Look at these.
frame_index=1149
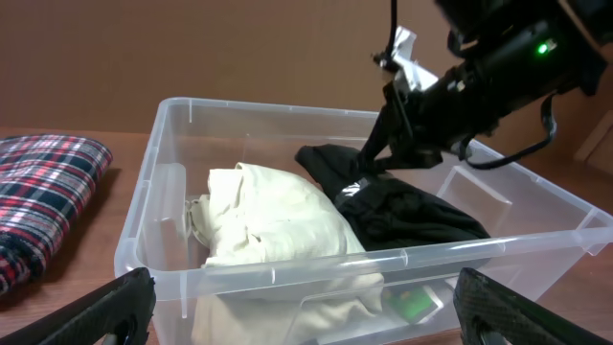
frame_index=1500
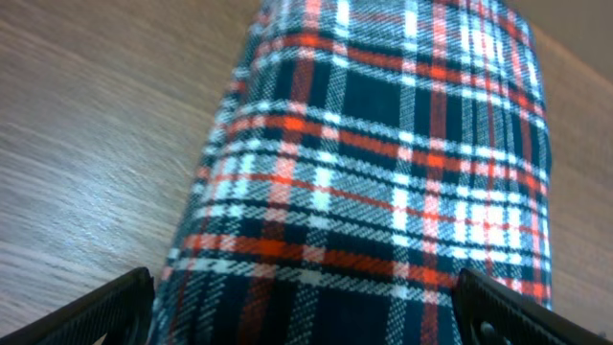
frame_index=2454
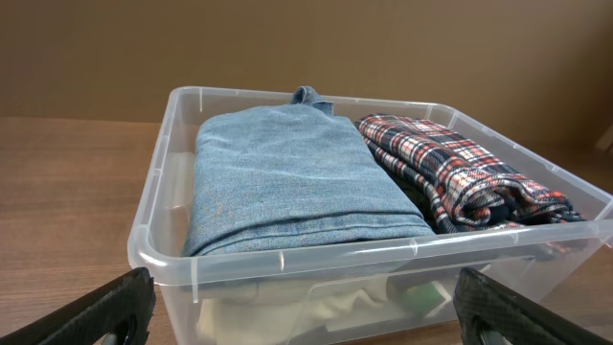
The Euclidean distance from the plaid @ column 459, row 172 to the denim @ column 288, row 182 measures 14.1 cm.
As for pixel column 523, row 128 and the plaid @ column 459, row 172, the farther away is pixel column 523, row 128.
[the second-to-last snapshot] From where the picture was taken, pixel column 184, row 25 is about 14.3 cm away.
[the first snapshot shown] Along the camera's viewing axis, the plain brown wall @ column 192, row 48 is 51.4 cm out.
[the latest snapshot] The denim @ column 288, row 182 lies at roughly 24.1 cm from the camera.
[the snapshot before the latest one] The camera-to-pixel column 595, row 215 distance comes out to 21.2 cm.
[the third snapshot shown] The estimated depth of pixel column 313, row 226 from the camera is 20.6 cm.
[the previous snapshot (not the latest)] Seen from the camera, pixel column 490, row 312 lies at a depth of 7.7 cm.
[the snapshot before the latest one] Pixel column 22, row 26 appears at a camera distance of 12.0 cm.
